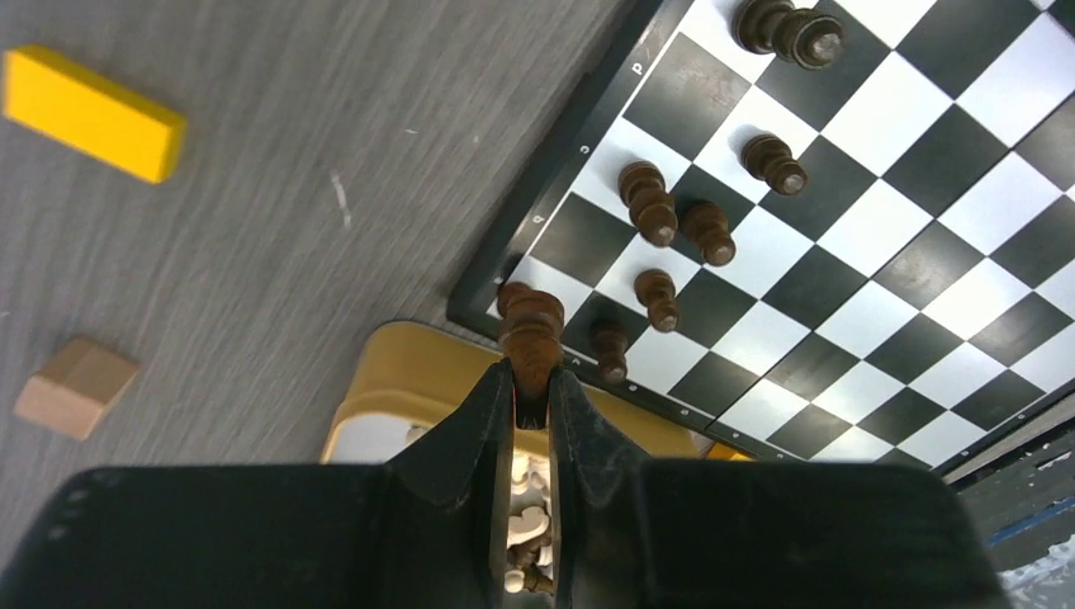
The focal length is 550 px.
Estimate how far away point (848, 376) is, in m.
0.256
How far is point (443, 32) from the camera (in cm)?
18.8
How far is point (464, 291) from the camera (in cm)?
23.2
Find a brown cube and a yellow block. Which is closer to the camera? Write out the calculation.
Brown cube: at (74, 387), depth ≈ 24.2 cm
Yellow block: at (91, 112), depth ≈ 18.9 cm
Depths: 18.9 < 24.2
Closer to the camera: yellow block
